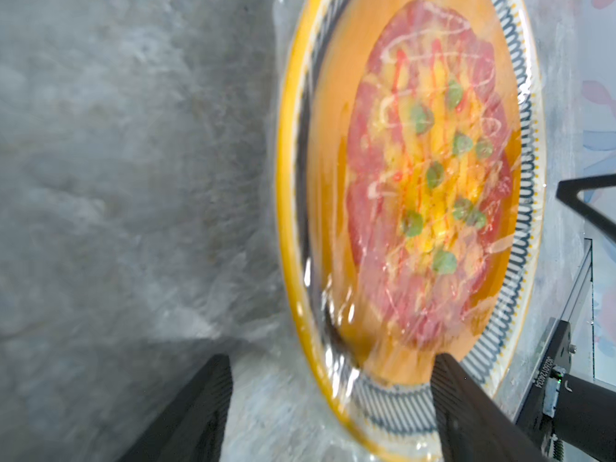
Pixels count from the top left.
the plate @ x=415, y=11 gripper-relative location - Right by 3.4 cm, up by 9.1 cm, forward by 8.4 cm
